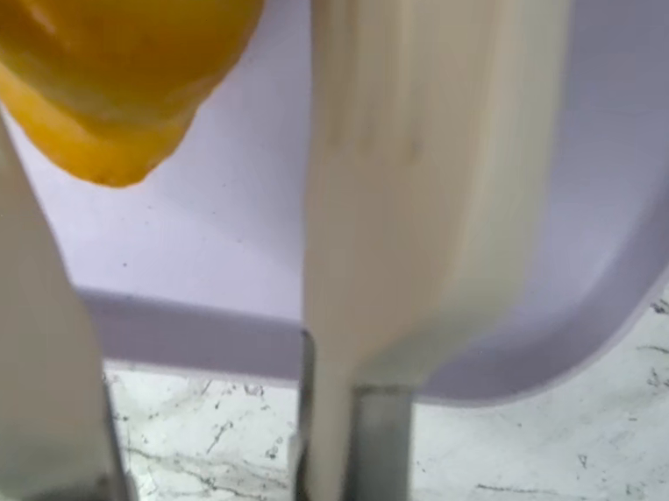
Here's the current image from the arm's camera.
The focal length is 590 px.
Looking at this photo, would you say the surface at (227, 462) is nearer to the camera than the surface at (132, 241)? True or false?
false
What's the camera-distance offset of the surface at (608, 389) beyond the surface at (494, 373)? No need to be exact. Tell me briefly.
The surface at (608, 389) sits 3 cm further back.
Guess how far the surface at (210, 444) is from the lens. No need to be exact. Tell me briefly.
It's about 17 cm away.
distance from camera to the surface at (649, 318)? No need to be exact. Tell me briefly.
Somewhere near 19 cm.
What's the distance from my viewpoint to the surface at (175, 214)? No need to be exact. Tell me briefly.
It's about 12 cm away.
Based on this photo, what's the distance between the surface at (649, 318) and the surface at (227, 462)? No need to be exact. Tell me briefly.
That's roughly 13 cm.
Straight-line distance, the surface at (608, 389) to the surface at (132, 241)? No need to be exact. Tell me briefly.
About 15 cm, straight-line.
